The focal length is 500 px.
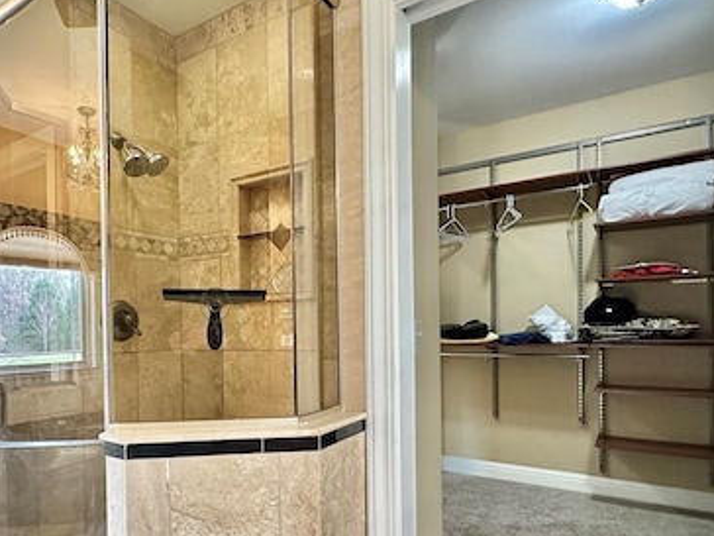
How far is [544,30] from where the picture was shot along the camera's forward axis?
9.19ft

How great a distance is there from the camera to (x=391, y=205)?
52.1 inches

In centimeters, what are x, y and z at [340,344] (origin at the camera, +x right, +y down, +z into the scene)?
(-6, 21, 136)

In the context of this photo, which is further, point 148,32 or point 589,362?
point 589,362

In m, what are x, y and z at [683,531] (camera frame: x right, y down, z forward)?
(1.70, 1.44, 2.95)

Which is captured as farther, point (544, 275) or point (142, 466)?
point (544, 275)

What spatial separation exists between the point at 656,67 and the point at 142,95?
2.83 meters

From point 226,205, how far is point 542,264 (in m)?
2.46

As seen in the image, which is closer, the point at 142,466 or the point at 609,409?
the point at 142,466

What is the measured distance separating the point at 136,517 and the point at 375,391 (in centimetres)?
66

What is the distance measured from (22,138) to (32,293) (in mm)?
607

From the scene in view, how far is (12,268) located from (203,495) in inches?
47.4

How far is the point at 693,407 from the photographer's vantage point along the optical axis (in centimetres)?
336

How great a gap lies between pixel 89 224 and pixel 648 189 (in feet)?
9.86

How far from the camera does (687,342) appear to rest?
3.17 m

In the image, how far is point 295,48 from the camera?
62.4 inches

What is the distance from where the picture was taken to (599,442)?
11.1ft

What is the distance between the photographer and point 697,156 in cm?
329

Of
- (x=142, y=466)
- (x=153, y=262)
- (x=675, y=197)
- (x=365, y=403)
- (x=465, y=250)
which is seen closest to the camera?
(x=142, y=466)

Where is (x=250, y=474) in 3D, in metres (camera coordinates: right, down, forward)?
(-0.24, 0.46, 1.03)

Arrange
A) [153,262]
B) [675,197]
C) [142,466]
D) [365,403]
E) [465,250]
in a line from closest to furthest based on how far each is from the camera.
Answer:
[142,466] → [365,403] → [153,262] → [675,197] → [465,250]

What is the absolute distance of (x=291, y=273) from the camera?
5.44 feet

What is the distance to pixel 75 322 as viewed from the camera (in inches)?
61.0
